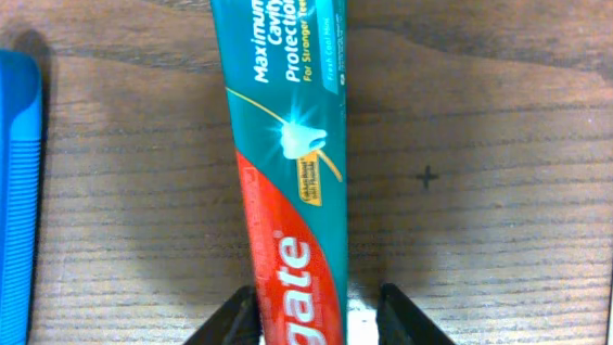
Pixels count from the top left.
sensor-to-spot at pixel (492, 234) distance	0.09 m.
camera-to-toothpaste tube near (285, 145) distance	0.07 m.
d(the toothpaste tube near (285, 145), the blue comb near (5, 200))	0.07 m.
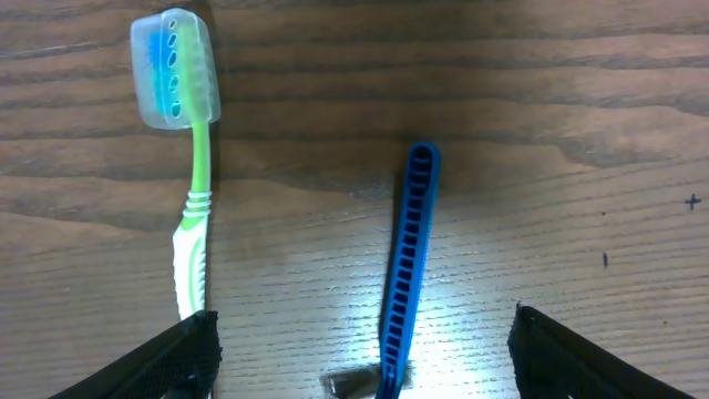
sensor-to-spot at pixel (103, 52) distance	0.13 m.
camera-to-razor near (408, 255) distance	0.13 m.
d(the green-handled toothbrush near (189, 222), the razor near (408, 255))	0.08 m.
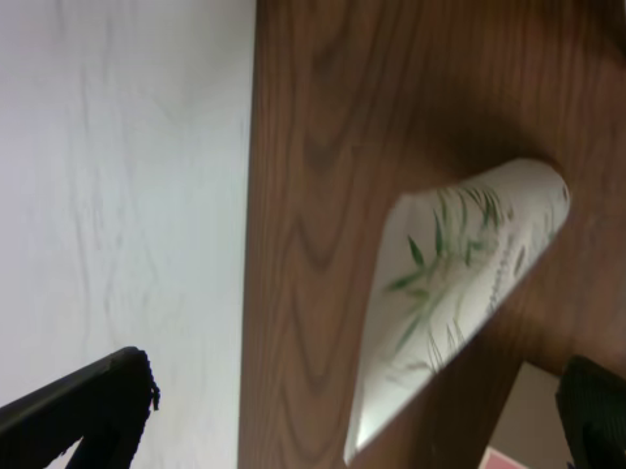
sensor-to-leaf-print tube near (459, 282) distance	0.12 m.
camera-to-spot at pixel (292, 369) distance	0.44 m.
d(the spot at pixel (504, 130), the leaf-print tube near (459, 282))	0.17 m.
